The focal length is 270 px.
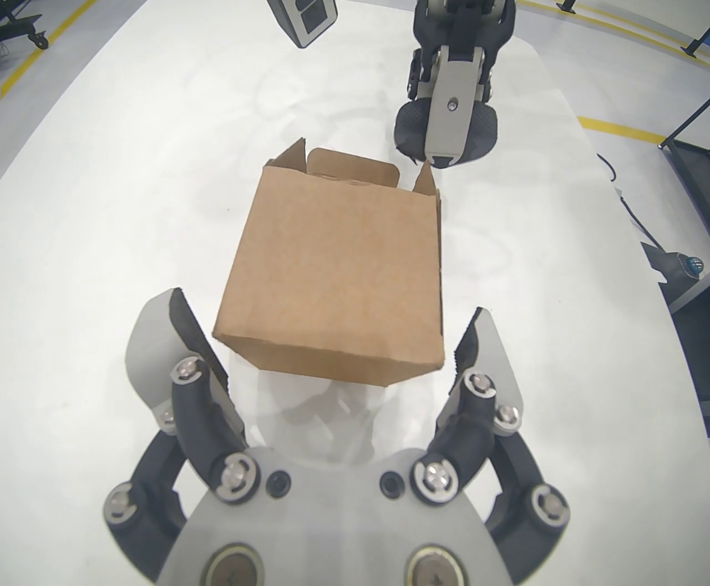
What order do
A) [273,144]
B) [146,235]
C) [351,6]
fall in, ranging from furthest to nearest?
1. [351,6]
2. [273,144]
3. [146,235]

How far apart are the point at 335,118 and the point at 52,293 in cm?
27.5

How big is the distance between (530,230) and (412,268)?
19.5cm

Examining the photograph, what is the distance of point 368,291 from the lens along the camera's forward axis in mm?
101

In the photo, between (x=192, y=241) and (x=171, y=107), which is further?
(x=171, y=107)

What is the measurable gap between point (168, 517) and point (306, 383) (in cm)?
10.0

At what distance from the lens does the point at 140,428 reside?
14.3 cm

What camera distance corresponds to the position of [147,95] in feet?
0.817

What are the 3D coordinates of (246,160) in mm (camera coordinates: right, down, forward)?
(-80, -119, 227)

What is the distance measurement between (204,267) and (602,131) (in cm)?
206.2

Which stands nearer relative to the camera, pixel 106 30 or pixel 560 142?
pixel 560 142

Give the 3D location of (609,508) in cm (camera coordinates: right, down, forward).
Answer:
(17.2, 13.4, 14.8)

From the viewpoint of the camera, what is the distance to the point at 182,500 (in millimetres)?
132

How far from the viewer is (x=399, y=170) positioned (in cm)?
24.0

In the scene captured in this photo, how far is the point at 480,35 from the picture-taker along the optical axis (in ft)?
0.386

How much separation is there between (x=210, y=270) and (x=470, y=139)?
18.3 cm

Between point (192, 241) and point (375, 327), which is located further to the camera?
point (192, 241)

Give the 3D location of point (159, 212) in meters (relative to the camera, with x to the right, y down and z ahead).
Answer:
(-0.138, -0.065, 0.198)

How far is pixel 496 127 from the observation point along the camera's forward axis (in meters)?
0.145

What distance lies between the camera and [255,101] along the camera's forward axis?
0.258 meters

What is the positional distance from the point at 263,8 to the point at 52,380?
0.497m

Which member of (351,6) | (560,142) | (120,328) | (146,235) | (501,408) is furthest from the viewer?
(351,6)

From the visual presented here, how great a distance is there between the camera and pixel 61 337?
0.514 feet
